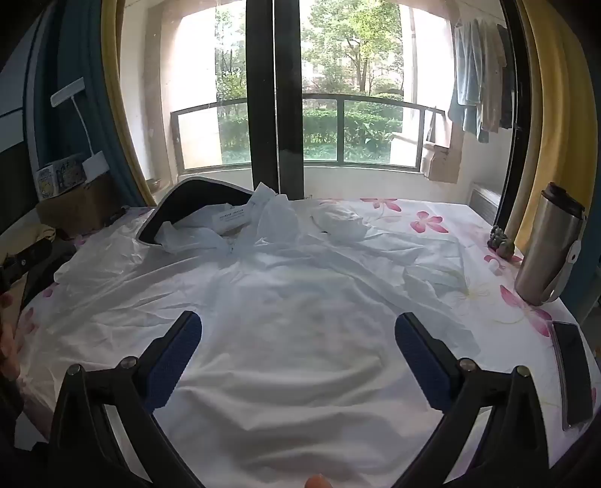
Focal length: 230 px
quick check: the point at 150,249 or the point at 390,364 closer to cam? the point at 390,364
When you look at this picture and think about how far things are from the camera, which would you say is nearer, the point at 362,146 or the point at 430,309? the point at 430,309
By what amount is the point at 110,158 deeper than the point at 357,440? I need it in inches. 11.9 in
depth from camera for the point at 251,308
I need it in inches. 10.1 in
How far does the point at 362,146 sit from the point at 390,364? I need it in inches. 76.1 in
